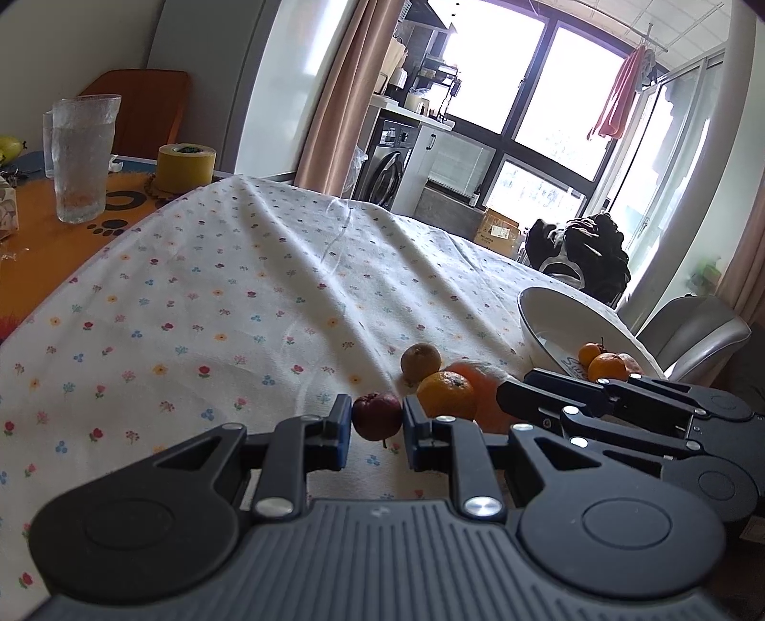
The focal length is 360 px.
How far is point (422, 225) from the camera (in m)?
0.534
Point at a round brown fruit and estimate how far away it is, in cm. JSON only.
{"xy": [420, 361], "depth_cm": 23.1}
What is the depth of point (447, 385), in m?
0.193
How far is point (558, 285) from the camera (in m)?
0.552
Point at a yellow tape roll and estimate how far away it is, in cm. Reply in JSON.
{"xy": [184, 166], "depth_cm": 36.1}
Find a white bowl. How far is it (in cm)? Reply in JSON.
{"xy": [556, 324], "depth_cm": 36.8}
